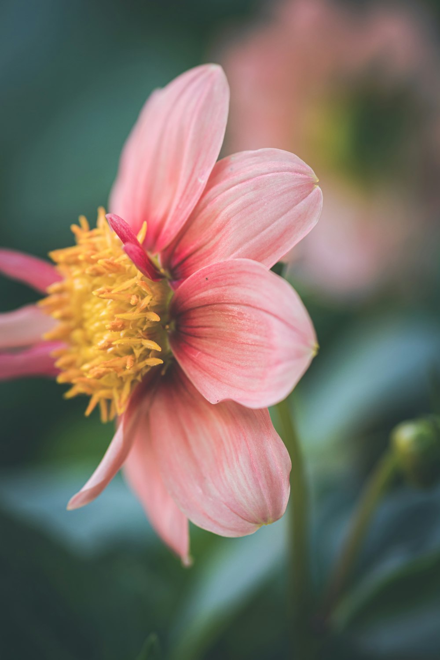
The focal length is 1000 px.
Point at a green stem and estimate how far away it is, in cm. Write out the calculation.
Location: (359, 529)
Edges: (324, 619), (392, 450)
Size in pixels = √((392 − 324)² + (619 − 450)²) = 182 px
Physical size ≈ 2.7 cm
Depth = focal length × physical size / size in pixels = 1000 × 2.7 / 182 = 14.8 cm
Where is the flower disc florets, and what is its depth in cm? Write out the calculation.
Location: (105, 317)
Edges: (99, 210), (115, 414)
Size in pixels = √((115 − 99)² + (414 − 210)²) = 205 px
Physical size ≈ 2.7 cm
Depth = focal length × physical size / size in pixels = 1000 × 2.7 / 205 = 13.2 cm
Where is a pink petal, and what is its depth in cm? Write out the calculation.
Location: (172, 154)
Edges: (144, 245), (210, 64)
Size in pixels = √((210 − 144)² + (245 − 64)²) = 193 px
Physical size ≈ 2.6 cm
Depth = focal length × physical size / size in pixels = 1000 × 2.6 / 193 = 13.5 cm
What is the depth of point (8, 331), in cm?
14.4
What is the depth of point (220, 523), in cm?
12.1
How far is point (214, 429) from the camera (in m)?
0.124
